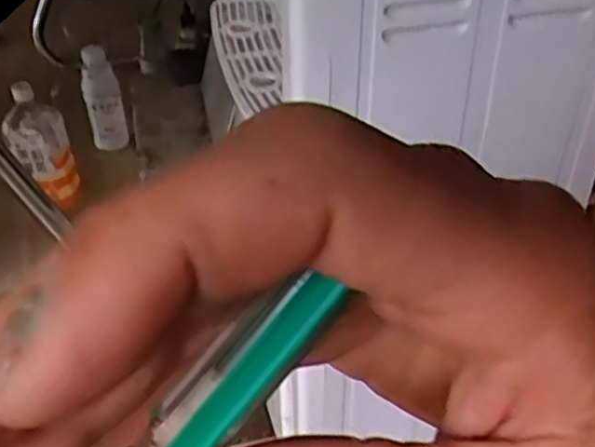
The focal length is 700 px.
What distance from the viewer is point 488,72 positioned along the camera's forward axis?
0.451 m

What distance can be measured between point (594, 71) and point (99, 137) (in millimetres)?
934

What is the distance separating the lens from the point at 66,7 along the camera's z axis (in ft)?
5.425

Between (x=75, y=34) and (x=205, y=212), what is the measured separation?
1727 mm

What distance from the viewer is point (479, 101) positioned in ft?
1.520

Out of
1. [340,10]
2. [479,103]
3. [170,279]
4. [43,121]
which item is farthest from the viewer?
[43,121]

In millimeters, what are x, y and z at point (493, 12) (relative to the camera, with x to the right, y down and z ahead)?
(117, -126, 422)

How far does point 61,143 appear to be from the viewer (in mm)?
1062

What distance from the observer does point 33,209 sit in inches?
38.47

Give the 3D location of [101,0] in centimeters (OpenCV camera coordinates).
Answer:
(-46.5, -53.1, 166.7)

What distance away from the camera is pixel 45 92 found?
4.639 feet

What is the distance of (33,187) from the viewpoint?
96.0cm

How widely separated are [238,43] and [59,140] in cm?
57.5

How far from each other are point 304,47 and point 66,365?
0.370m

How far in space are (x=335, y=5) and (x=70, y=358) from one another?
14.36 inches

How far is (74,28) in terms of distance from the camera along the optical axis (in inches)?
65.32

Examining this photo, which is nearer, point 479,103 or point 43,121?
point 479,103

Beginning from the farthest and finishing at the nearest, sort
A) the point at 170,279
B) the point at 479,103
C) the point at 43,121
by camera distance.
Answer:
the point at 43,121
the point at 479,103
the point at 170,279

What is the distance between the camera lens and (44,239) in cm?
100.4

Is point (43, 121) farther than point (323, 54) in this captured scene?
Yes

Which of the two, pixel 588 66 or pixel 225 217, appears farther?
pixel 588 66

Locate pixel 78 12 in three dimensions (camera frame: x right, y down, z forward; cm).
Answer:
(-51.9, -50.0, 166.0)
